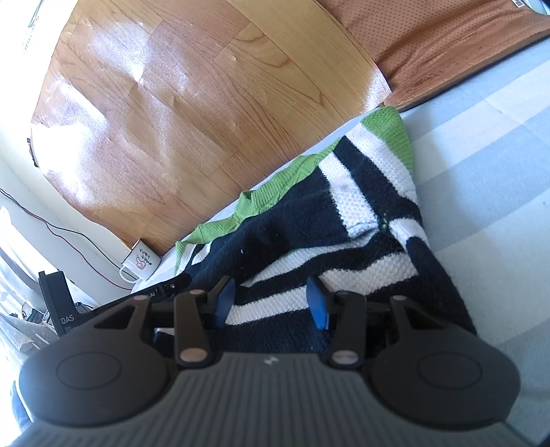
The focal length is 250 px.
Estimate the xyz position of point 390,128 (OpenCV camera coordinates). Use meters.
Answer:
(0.099, -0.076, 0.182)

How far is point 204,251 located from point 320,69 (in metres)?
0.316

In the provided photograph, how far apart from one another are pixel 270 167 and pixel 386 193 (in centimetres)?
32.6

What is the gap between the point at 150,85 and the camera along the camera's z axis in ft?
1.206

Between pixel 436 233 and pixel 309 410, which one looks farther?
pixel 436 233

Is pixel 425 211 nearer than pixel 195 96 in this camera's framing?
Yes

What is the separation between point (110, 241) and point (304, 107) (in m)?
0.688

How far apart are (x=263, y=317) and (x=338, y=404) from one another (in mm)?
141

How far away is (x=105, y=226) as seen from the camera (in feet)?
2.075

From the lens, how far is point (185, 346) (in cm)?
6.0

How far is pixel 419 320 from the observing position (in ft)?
0.222

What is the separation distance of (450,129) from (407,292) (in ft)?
0.478

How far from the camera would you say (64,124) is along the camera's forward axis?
0.425 m

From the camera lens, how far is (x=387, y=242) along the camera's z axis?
5.03 inches

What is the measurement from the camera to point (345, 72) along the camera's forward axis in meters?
0.312

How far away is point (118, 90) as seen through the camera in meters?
0.374

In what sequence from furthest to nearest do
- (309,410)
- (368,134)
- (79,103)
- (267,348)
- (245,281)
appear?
1. (79,103)
2. (245,281)
3. (368,134)
4. (267,348)
5. (309,410)

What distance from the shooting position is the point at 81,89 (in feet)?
1.223

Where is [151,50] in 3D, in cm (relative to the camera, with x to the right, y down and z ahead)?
(-19.5, -28.5, 32.4)

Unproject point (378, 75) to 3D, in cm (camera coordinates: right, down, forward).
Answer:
(15.8, -20.9, 29.9)

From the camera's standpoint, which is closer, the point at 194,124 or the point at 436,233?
the point at 436,233

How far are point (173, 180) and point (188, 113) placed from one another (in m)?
0.149

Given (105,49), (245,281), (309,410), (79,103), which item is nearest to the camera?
(309,410)
